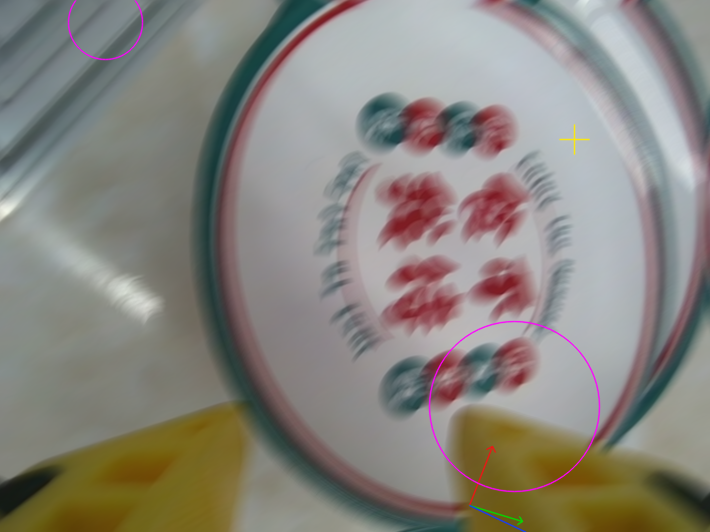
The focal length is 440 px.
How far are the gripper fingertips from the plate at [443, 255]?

83 mm

